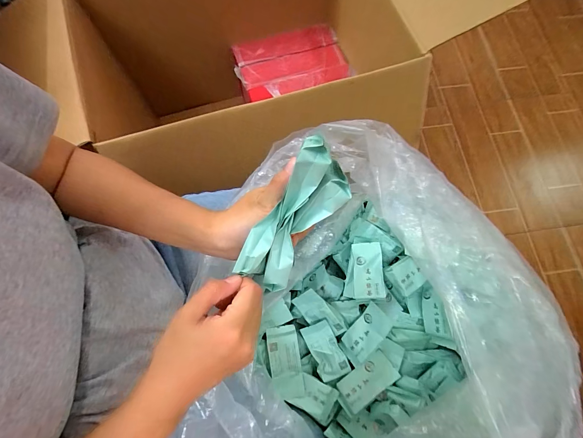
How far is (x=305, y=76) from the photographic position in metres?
0.978

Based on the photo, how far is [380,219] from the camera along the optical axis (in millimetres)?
626

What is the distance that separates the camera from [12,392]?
194 mm

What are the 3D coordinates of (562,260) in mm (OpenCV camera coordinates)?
(1024, 158, 1057)

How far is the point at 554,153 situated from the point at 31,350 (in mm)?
1680

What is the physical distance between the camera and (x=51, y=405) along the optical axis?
21.9 cm

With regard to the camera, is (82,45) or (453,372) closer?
(453,372)

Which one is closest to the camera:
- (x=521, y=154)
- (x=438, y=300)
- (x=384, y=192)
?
(x=384, y=192)

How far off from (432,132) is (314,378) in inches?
43.97

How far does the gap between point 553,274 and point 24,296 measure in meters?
1.466

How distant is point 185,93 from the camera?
985mm

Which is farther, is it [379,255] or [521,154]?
[521,154]

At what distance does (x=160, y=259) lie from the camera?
42.0 cm

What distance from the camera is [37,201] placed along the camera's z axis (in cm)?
22.8

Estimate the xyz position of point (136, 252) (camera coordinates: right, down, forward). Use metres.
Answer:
(-0.216, 0.046, 0.391)

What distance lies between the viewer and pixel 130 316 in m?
0.325

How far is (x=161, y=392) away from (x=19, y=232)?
0.532 feet

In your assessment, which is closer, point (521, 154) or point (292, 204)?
point (292, 204)

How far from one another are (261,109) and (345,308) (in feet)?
1.449

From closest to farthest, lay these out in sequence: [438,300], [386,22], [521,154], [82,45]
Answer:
[438,300]
[82,45]
[386,22]
[521,154]

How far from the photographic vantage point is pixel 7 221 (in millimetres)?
203

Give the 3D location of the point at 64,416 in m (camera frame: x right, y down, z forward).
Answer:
(-0.189, 0.165, 0.233)

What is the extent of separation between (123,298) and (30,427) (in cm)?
14.3
